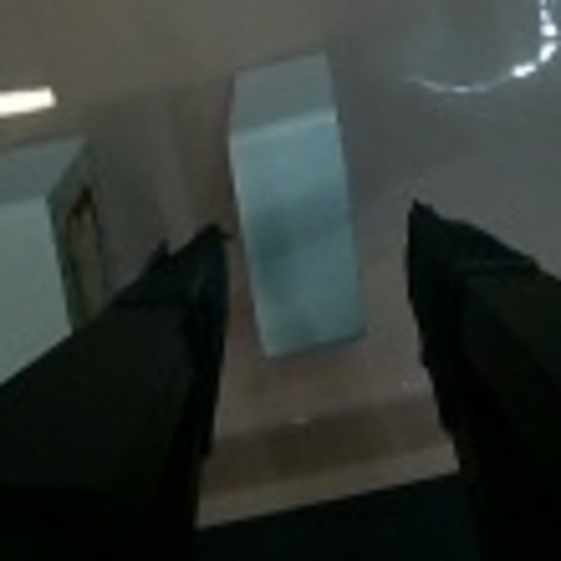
the spot at pixel (446,170) camera range - 176 millimetres
the spot at pixel (201,79) camera range - 170 millimetres
the spot at pixel (436,181) camera range - 177 millimetres
the spot at pixel (395,155) camera range - 175 millimetres
the spot at pixel (507,211) camera range - 179 millimetres
